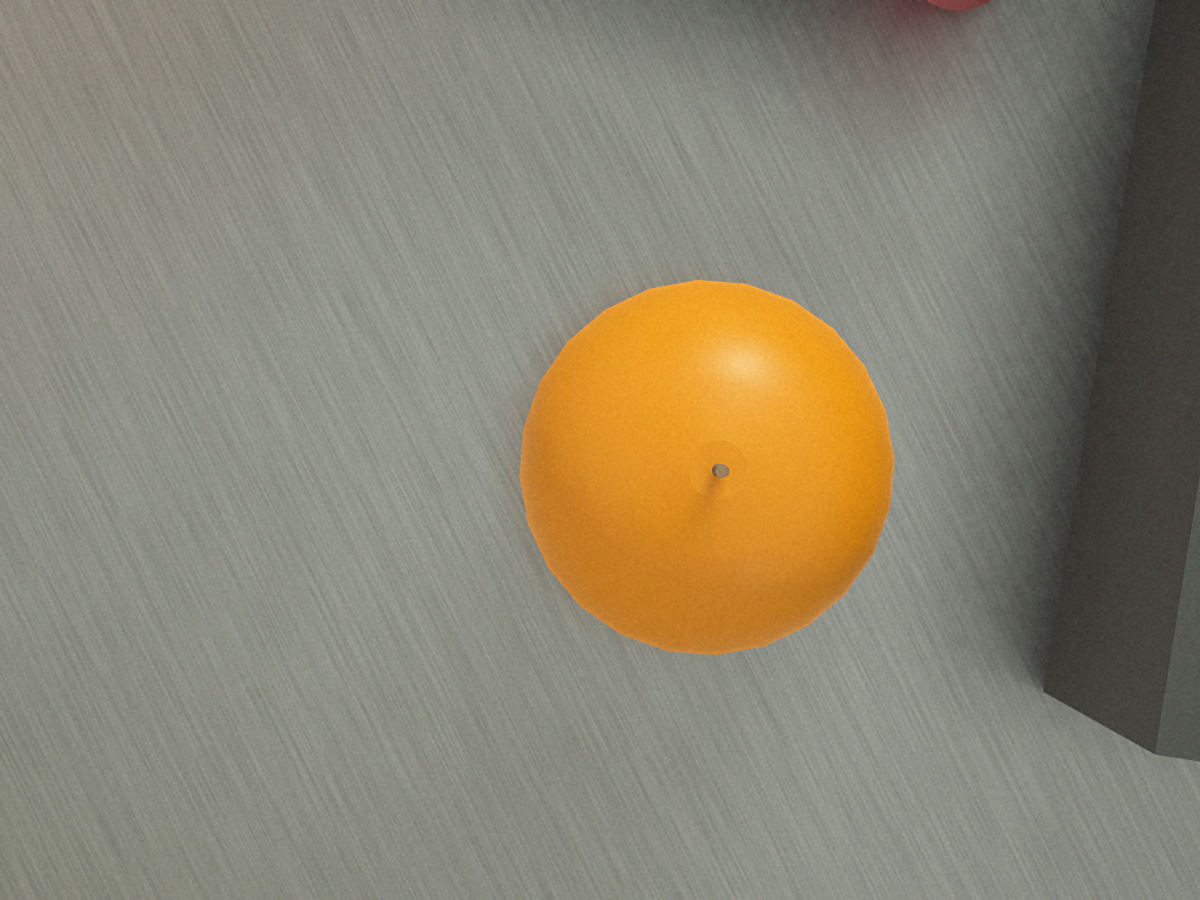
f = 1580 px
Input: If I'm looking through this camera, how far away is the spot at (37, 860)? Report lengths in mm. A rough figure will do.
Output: 373
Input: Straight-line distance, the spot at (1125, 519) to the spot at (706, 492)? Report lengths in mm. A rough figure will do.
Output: 98
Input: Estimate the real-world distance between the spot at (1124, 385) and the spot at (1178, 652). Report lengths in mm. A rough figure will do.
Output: 74
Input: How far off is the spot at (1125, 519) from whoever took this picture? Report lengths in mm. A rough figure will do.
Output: 335
